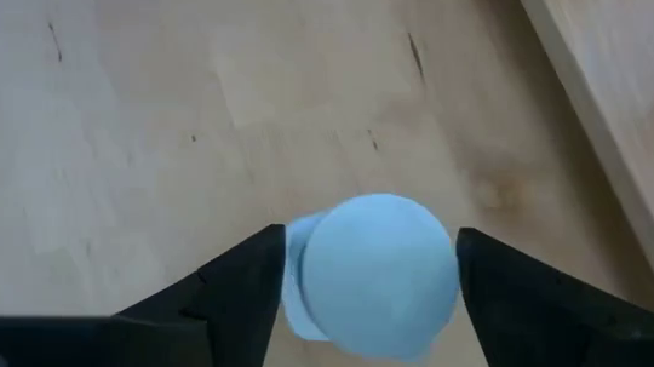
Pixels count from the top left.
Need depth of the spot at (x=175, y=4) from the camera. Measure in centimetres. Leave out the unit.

19.6

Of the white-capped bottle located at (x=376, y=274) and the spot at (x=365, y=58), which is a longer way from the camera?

spot at (x=365, y=58)

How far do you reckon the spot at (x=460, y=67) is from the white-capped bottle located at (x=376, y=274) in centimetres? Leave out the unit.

15.0

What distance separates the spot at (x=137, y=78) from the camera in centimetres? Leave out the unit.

18.7

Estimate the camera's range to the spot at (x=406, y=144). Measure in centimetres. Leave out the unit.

19.3

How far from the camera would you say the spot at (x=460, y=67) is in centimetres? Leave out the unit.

20.4

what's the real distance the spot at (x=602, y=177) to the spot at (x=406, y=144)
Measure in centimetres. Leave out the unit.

10.4

